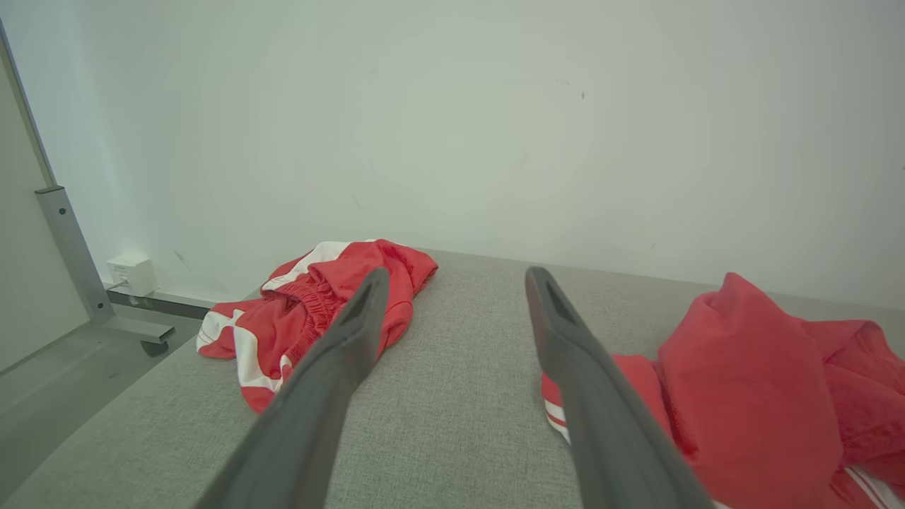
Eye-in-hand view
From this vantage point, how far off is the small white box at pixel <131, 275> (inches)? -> 30 inches.
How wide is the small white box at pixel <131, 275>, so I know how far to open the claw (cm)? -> 10 centimeters.
